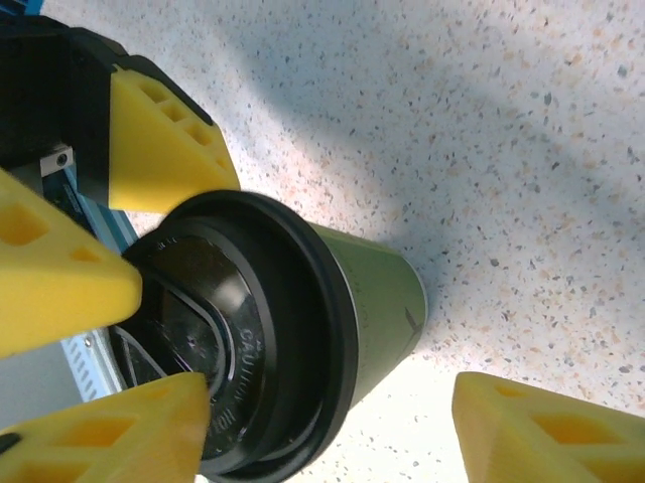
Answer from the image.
Relative to the camera, the surface at (55,418) sits at a depth of 6.9 centimetres.
Going straight from the surface at (607,168) to the surface at (364,215) covers 11.0 centimetres.
From where the picture was taken, the surface at (354,227) is about 22.0 centimetres away.
Comparing the surface at (364,215) with the surface at (509,367), the object at greater depth is the surface at (364,215).
The camera sees the surface at (265,373) at a depth of 9.2 centimetres.
Taking depth into account, the surface at (265,373) and the surface at (509,367) are 12.8 centimetres apart.
In camera coordinates, the surface at (607,168) has a depth of 15.6 centimetres.
From the lens, the surface at (406,297) is about 16.8 centimetres away.
